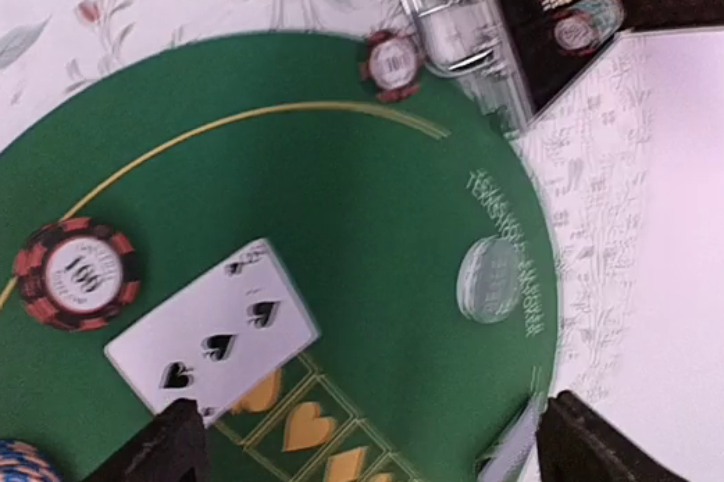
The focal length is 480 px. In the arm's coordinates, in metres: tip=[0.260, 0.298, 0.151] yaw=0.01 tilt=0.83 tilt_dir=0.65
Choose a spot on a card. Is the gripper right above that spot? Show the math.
Card: at (239, 322)
Spot straight below the gripper: (180, 315)
Offset right in the picture ≈ 0.028 m
Offset up in the picture ≈ -0.008 m
Picture right, in the arm's axes = (cos(yaw), sin(yaw)) = (cos(0.01), sin(0.01)) = (1.000, 0.010)
Picture up, in the arm's axes = (-sin(yaw), cos(yaw)) = (-0.010, 1.000)
Move = offset right * picture right + offset up * picture up = 0.028 * (1.000, 0.010) + (-0.008) * (-0.010, 1.000) = (0.028, -0.008) m
Target = tip + move = (0.260, 0.298) + (0.028, -0.008) = (0.288, 0.290) m
Distance to move = sqrt(0.028^2 + (-0.008)^2) = 0.029 m
Lined up (within 0.02 m)? 0.029 >= 0.02, so no
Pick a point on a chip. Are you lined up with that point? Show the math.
Chip: at (78, 264)
Spot straight below the gripper: (180, 315)
Offset right in the picture ≈ -0.045 m
Offset up in the picture ≈ 0.027 m
Picture right, in the arm's axes = (cos(yaw), sin(yaw)) = (cos(0.01), sin(0.01)) = (1.000, 0.010)
Picture up, in the arm's axes = (-sin(yaw), cos(yaw)) = (-0.010, 1.000)
Move = offset right * picture right + offset up * picture up = -0.045 * (1.000, 0.010) + 0.027 * (-0.010, 1.000) = (-0.045, 0.027) m
Target = tip + move = (0.260, 0.298) + (-0.045, 0.027) = (0.215, 0.325) m
Distance to move = sqrt((-0.045)^2 + 0.027^2) = 0.052 m
Lined up (within 0.02 m)? 0.052 >= 0.02, so no
